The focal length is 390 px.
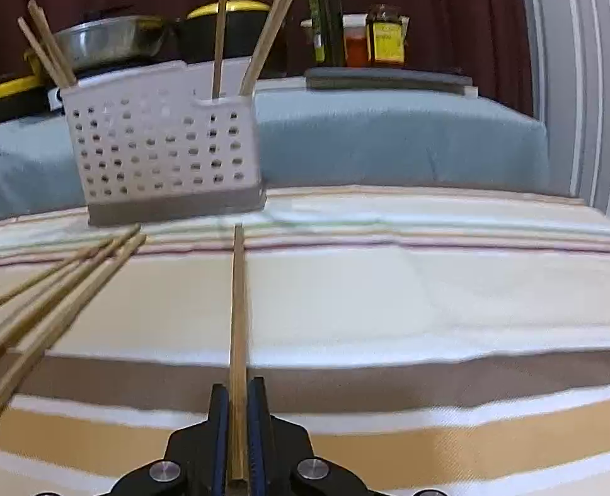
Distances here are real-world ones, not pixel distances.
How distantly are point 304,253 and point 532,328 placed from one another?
159 millimetres

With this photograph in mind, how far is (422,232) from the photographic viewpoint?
30.5 centimetres

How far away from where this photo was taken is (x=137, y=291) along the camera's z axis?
22.7 cm

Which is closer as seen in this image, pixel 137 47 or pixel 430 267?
pixel 430 267

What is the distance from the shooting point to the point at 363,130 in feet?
1.78

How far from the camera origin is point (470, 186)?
446 millimetres

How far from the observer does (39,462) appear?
4.07 inches

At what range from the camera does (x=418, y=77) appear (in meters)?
0.59

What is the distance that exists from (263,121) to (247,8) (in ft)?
0.94

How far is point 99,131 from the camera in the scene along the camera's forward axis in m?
0.32

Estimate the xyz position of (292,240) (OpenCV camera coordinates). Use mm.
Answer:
(-9, -6, 295)

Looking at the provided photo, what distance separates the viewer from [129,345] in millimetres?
176

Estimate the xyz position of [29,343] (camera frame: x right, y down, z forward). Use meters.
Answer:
(-0.154, 0.051, 0.172)

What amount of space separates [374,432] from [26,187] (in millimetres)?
705

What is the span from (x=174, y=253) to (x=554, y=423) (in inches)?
10.53

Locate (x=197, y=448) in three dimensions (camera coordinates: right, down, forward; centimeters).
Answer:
(-2.6, 5.0, 8.4)

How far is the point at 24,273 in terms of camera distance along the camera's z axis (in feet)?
0.87

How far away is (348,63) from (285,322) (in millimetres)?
663

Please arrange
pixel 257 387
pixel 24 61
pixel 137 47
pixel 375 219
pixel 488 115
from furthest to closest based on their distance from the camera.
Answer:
pixel 24 61 → pixel 137 47 → pixel 488 115 → pixel 375 219 → pixel 257 387

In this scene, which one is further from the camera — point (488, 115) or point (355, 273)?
point (488, 115)

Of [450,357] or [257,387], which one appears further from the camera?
[450,357]

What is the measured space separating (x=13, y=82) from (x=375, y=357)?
0.92 m

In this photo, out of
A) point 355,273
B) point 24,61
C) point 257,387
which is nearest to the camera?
point 257,387
